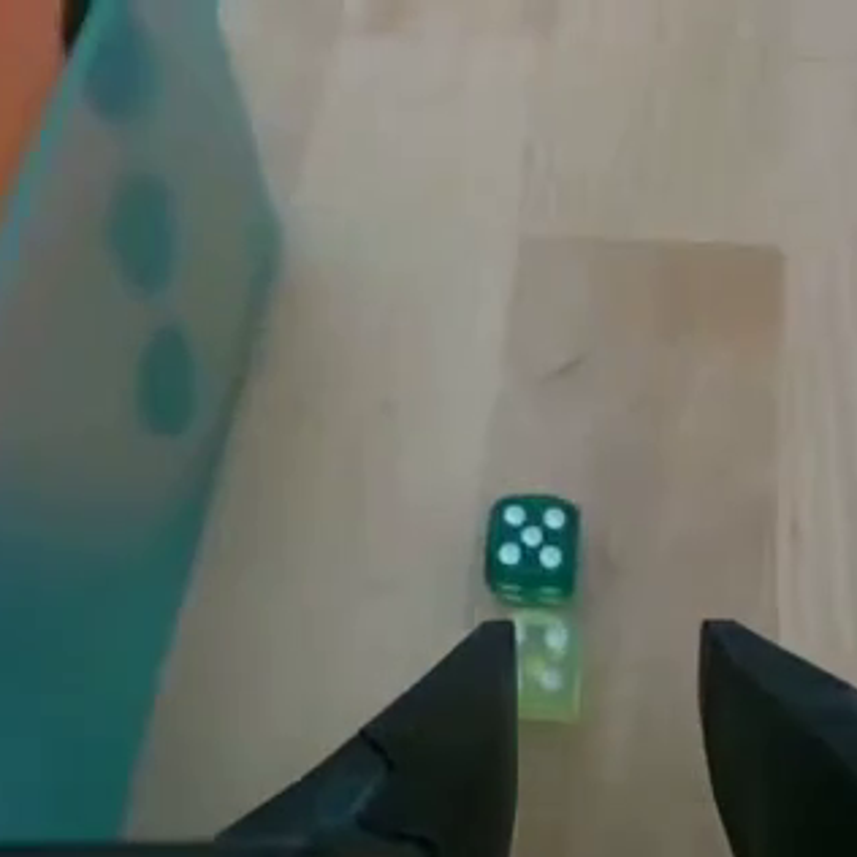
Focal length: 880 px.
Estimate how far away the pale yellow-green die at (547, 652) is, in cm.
12.7
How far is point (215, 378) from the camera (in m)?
0.14
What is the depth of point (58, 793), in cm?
10.8
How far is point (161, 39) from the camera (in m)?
0.11
